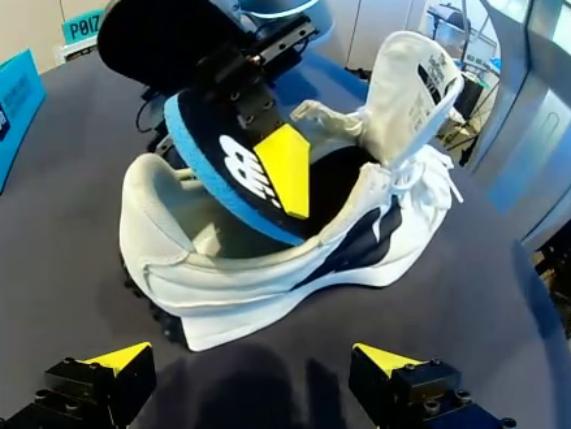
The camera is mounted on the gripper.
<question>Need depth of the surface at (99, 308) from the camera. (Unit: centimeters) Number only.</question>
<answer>16.8</answer>
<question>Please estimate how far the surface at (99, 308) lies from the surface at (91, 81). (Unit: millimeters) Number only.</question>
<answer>536</answer>
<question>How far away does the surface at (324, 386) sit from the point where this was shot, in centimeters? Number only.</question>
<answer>15.9</answer>
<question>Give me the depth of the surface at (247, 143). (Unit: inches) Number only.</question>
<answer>5.1</answer>
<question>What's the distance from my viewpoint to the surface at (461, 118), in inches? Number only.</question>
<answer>73.5</answer>
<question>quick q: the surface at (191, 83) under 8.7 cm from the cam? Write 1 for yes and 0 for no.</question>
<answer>0</answer>
